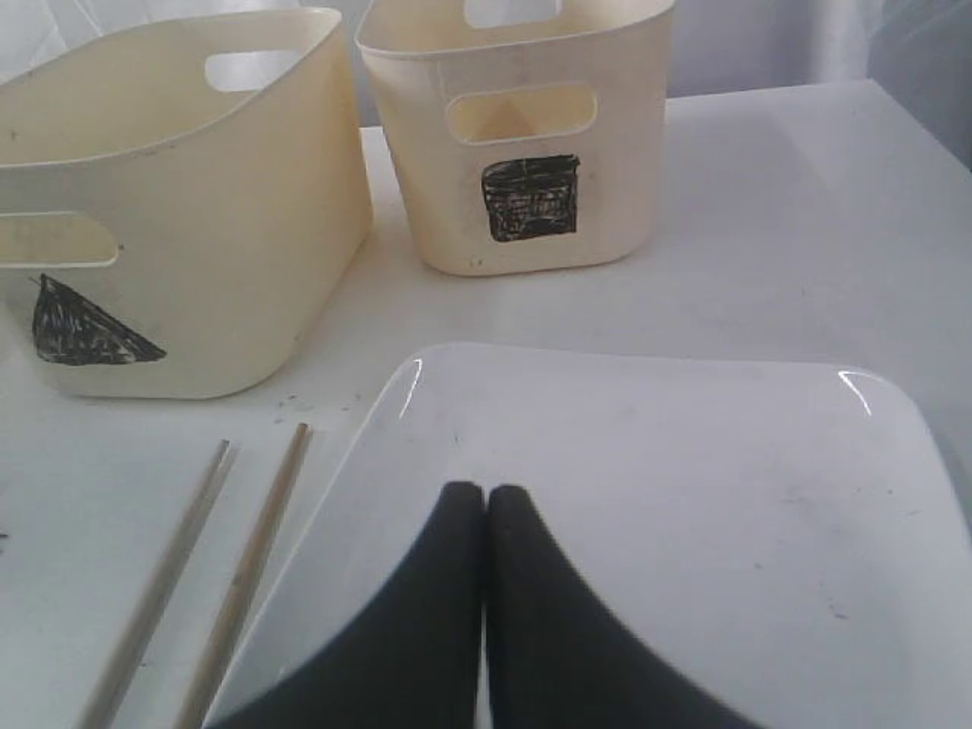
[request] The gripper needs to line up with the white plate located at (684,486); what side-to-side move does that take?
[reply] Should be 3.4 inches right.
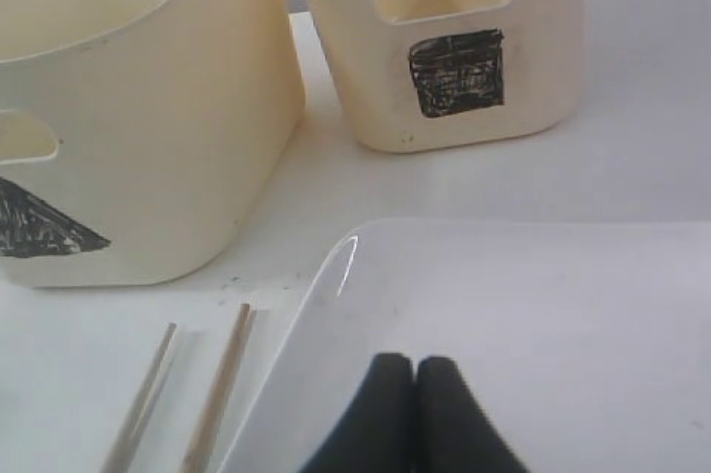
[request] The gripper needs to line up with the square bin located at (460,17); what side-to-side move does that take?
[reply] Should be 1.2 inches right.
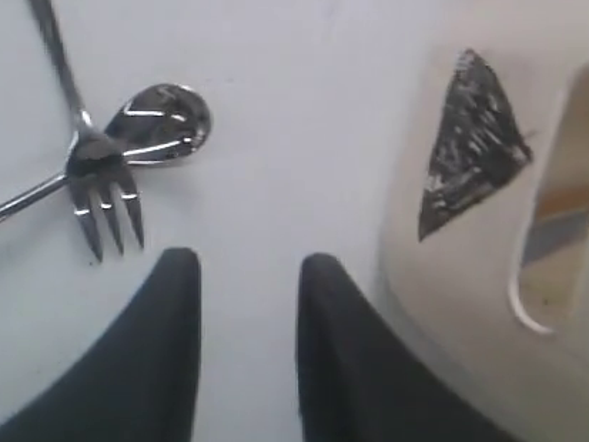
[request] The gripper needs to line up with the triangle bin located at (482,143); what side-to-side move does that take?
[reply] Should be 3.1 inches right.
